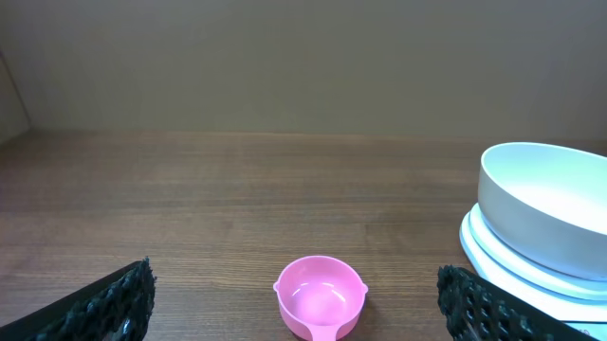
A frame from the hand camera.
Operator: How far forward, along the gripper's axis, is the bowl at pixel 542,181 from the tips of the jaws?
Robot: 0.245 m
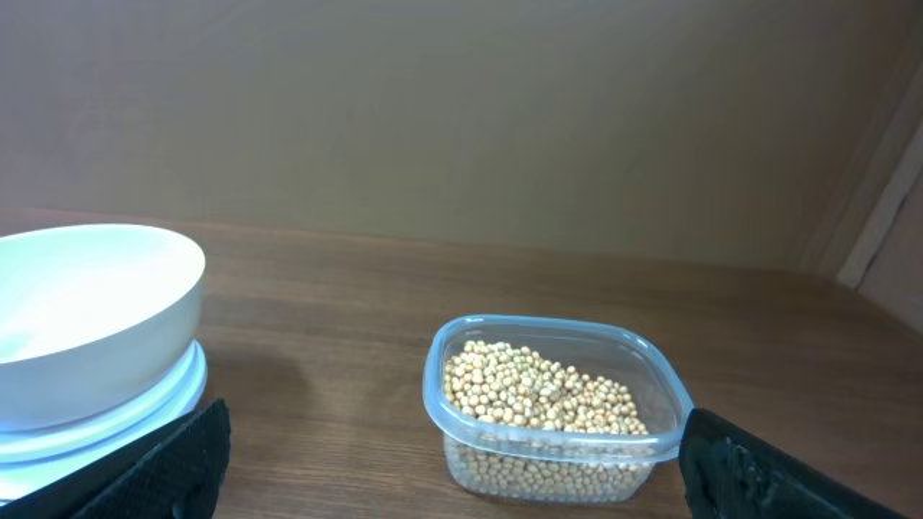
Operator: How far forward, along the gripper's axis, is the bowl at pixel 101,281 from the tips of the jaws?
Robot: 0.240 m
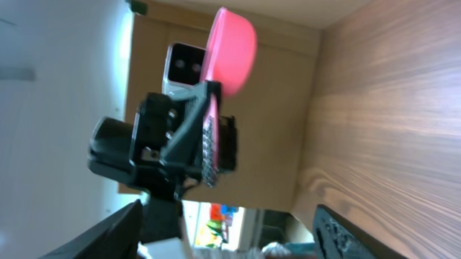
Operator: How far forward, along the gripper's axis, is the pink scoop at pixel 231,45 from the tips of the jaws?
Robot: 0.106 m
